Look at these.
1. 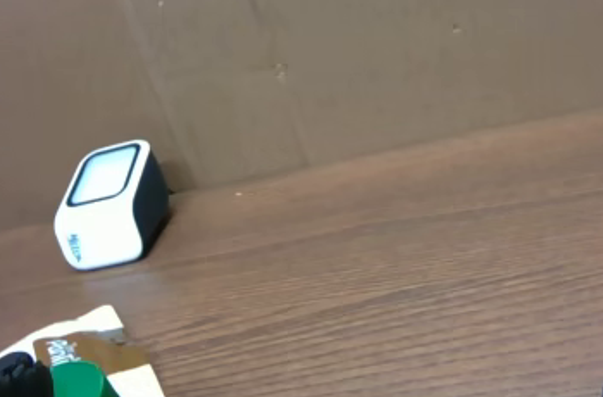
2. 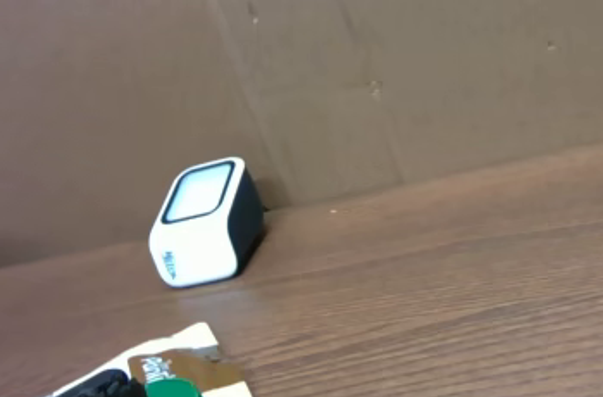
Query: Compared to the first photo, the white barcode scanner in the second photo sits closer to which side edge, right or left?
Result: Right
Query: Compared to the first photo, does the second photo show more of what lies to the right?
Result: No
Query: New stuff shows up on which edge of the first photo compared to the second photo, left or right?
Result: Right
